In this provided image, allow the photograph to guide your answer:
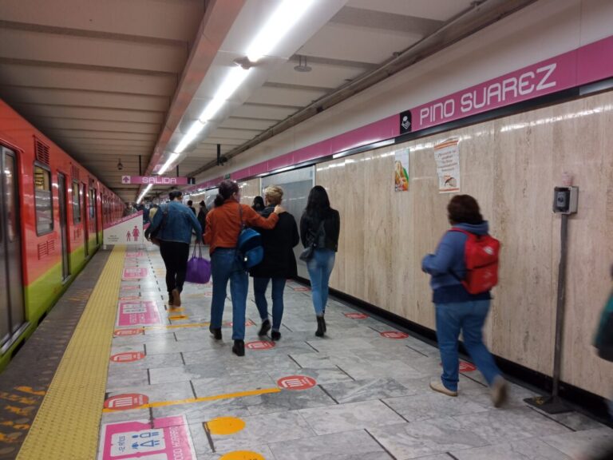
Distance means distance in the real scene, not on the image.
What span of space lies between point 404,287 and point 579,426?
2.24 meters

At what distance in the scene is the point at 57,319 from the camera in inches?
197

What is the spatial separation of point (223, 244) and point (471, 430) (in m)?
2.32

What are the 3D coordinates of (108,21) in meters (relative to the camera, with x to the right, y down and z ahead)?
(-1.65, -1.74, 3.64)

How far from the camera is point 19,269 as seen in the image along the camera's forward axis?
12.7 feet

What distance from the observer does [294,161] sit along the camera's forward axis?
7.63 metres

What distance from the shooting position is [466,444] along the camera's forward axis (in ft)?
7.90

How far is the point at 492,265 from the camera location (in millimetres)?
2713

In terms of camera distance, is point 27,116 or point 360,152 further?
point 27,116

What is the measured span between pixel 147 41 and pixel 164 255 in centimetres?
247

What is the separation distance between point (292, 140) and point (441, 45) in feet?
13.6

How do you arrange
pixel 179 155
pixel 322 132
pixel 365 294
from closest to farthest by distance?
pixel 365 294 < pixel 322 132 < pixel 179 155

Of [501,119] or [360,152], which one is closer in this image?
[501,119]

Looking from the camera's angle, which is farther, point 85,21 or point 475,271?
point 85,21

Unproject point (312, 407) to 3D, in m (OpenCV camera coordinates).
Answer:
(0.04, 1.15, 2.83)

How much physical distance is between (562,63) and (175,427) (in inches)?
131

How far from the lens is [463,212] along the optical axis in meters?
2.75

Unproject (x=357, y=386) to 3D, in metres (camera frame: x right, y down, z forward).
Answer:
(0.38, 1.14, 3.20)

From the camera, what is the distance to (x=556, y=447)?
7.79 feet

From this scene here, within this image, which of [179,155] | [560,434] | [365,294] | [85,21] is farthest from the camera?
[179,155]

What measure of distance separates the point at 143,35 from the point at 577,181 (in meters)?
3.71

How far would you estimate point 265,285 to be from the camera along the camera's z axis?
422 cm

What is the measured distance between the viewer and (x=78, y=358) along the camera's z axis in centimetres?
367
